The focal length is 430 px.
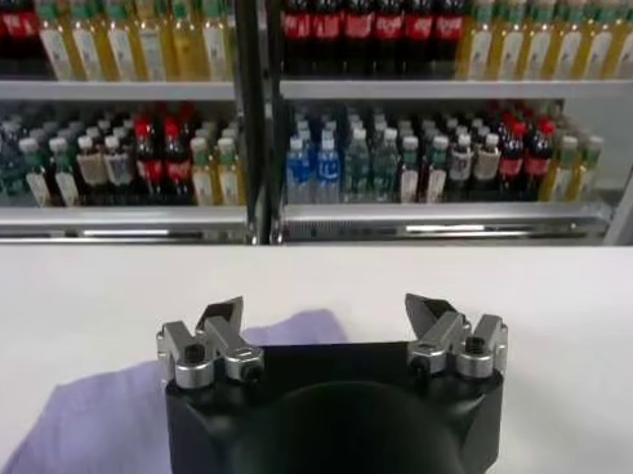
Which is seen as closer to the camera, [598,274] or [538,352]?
[538,352]

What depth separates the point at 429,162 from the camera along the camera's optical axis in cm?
112.5

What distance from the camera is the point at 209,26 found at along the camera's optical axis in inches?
38.27

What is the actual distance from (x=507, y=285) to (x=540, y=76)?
948 millimetres

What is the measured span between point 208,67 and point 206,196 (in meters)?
0.327

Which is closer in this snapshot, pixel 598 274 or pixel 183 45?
pixel 598 274

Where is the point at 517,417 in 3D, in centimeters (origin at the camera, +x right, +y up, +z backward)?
(10.0, -9.0, -20.5)

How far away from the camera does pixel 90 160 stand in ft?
3.632

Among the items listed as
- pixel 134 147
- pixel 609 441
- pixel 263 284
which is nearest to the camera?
pixel 609 441

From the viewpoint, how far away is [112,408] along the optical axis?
0.695ft

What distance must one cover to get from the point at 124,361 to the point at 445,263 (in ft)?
0.712

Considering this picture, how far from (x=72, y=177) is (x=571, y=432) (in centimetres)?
123.2

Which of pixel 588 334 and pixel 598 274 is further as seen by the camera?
pixel 598 274

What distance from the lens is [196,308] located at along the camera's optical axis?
0.888 feet

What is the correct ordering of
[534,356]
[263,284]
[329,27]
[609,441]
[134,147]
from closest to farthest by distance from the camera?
[609,441], [534,356], [263,284], [329,27], [134,147]

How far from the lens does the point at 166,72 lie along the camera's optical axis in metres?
1.022

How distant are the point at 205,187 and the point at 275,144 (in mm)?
240

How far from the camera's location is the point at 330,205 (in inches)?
45.84

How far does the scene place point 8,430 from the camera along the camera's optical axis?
20.5 centimetres

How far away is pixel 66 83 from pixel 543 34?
3.653ft

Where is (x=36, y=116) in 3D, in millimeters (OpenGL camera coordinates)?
(-798, 344, -1253)

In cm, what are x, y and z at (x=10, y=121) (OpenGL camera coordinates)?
(-81.8, 30.9, -117.9)

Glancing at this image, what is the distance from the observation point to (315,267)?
0.305 meters
